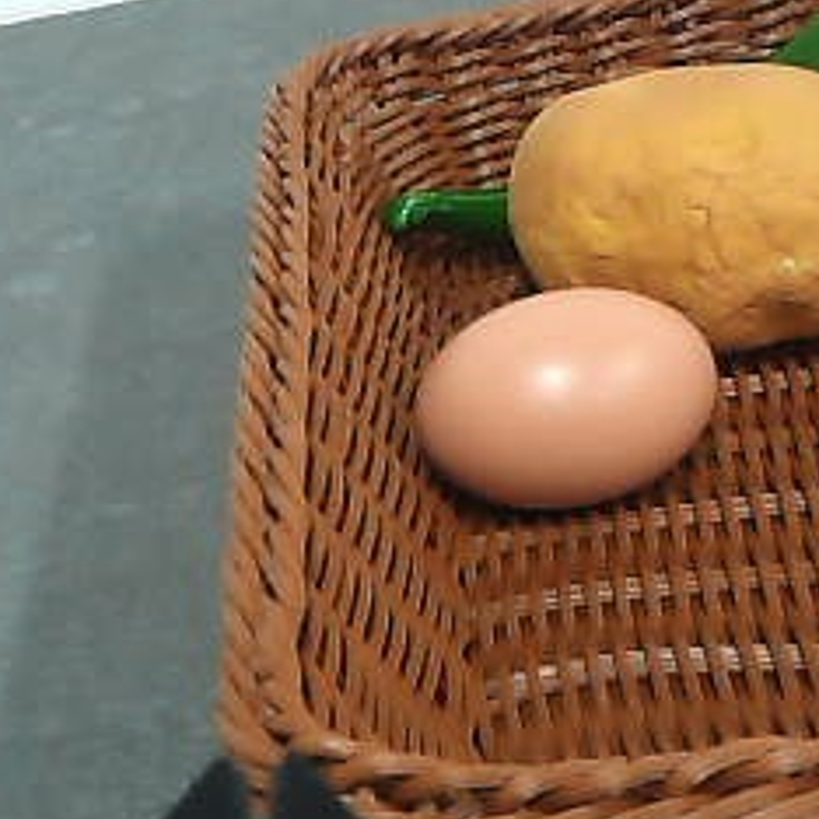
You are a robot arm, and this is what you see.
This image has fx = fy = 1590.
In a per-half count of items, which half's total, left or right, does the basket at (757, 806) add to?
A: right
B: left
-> A
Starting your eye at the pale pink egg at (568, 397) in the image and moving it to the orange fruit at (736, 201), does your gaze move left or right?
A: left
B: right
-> B
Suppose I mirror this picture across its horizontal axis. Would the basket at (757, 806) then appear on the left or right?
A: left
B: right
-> B
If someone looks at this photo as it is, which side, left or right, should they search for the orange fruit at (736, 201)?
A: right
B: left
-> A
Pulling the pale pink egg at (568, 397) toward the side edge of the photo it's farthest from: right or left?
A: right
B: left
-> B
